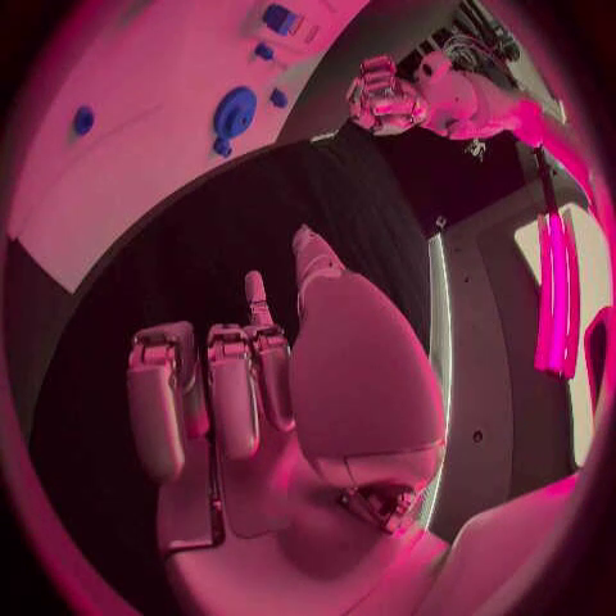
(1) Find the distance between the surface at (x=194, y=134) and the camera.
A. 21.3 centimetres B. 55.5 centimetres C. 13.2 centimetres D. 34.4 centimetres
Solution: C. 13.2 centimetres
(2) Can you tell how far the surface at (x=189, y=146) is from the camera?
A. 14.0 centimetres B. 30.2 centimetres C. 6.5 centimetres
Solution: A. 14.0 centimetres
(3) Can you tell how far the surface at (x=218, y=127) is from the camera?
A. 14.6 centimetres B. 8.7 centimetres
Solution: A. 14.6 centimetres
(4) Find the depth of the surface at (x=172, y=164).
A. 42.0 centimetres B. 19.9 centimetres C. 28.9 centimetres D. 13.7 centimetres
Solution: D. 13.7 centimetres
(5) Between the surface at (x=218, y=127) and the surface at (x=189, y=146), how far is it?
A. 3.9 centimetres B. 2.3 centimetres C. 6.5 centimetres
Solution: A. 3.9 centimetres
